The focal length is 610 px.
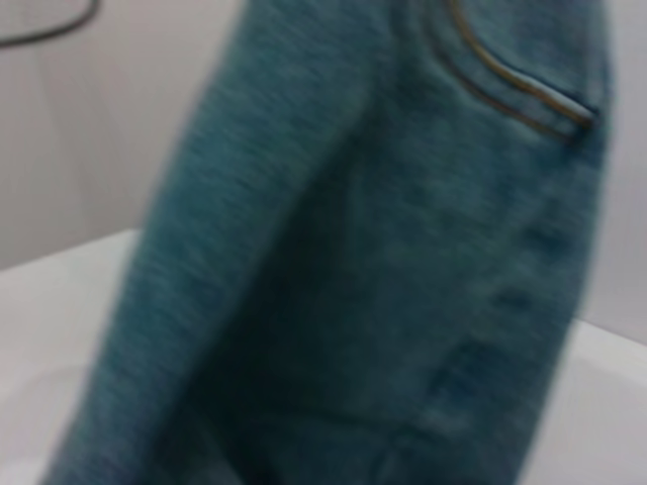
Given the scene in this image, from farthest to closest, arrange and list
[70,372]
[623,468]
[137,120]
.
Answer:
[137,120] > [70,372] > [623,468]

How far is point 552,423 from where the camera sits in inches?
12.47

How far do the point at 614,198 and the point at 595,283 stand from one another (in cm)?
5.9

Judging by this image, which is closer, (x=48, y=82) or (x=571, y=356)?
(x=571, y=356)

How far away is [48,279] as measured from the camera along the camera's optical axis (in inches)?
22.38

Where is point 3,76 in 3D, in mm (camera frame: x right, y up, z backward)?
(-394, 203, -746)

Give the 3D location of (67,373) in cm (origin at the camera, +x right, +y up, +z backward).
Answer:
(-17.8, -8.8, -41.8)

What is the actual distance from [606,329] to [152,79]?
53.5 centimetres

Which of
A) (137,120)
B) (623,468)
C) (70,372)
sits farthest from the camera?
(137,120)

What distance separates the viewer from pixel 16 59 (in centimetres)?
75.4

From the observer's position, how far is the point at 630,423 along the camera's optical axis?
0.310 metres

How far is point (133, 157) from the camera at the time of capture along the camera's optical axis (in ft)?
2.539

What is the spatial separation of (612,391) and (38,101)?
742 millimetres

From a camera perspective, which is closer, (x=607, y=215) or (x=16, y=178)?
(x=607, y=215)

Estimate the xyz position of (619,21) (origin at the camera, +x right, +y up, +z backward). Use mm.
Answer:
(141, 109, -302)

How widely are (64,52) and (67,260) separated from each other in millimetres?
314

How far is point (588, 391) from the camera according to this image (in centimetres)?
33.6

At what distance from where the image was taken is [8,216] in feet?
2.584

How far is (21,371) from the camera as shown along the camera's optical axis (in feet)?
1.413

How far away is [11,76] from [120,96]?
0.141 m

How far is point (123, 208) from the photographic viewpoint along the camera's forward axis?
840 millimetres

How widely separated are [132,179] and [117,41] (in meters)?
0.174

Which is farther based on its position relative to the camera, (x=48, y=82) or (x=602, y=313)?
(x=48, y=82)
